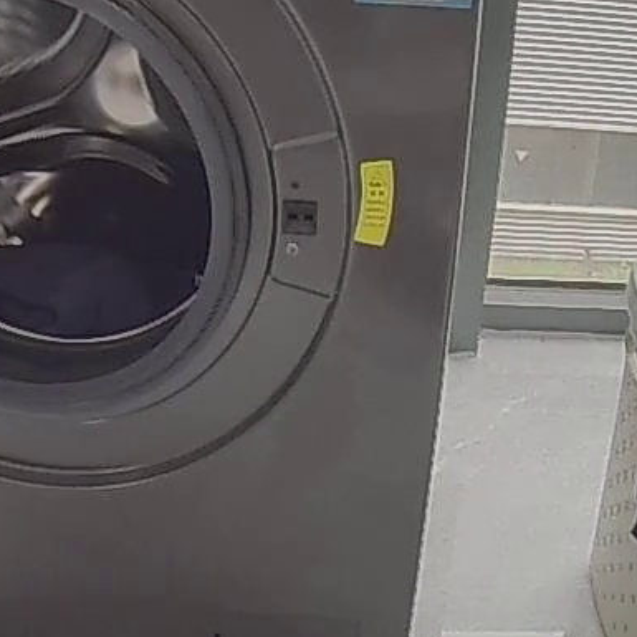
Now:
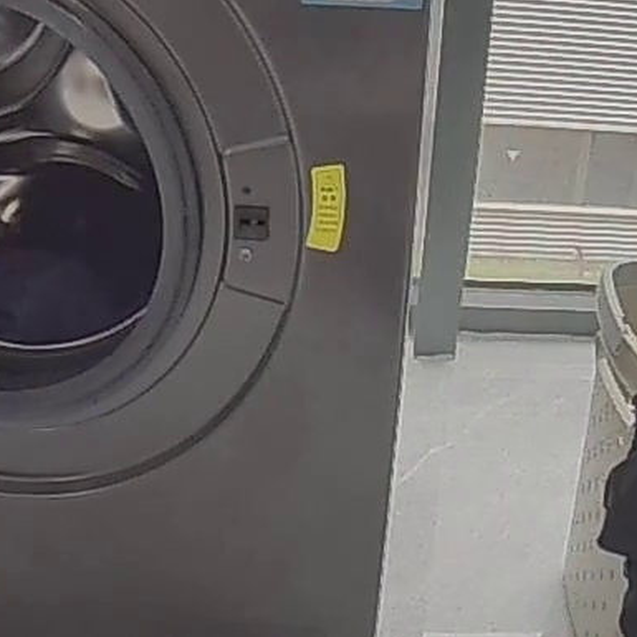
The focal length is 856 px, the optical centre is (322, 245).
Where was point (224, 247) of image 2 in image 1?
[271, 241]
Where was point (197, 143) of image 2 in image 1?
[247, 139]
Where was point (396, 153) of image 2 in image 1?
[441, 149]
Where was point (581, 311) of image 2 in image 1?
[607, 308]
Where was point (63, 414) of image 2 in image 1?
[106, 407]
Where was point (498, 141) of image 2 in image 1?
[512, 141]
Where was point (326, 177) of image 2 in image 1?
[374, 173]
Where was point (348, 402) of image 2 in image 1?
[390, 395]
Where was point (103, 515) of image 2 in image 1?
[143, 507]
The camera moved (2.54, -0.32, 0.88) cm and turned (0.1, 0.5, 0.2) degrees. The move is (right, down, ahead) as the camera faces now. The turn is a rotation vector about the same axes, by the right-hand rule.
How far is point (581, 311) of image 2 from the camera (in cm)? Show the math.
Same point in image 1: (607, 308)
Lens distortion: too large to triangulate
Depth by eye ≈ 135.4 cm
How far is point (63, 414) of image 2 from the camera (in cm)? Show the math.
Same point in image 1: (106, 407)
Lens distortion: too large to triangulate
Depth by eye ≈ 60.1 cm
